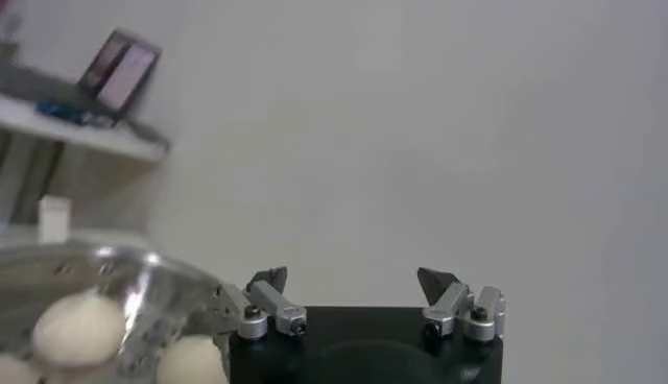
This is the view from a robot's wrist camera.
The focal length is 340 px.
Between the spot at (537, 287) and the spot at (295, 223), the one that comes first in depth is the spot at (537, 287).
The Euclidean distance from the spot at (215, 220) to the spot at (338, 17) measures 52 centimetres.
The spot at (215, 220) appears at a camera distance of 80 centimetres.
Ranking the spot at (479, 32) and the spot at (45, 88) by depth, the farther comes out as the spot at (45, 88).
The spot at (295, 223) and the spot at (45, 88) are 62 centimetres apart.
Relative to the camera, the spot at (338, 17) sits at a depth of 65 centimetres.
The straight-line distance between the spot at (479, 32) and the spot at (537, 287) is 35 centimetres.
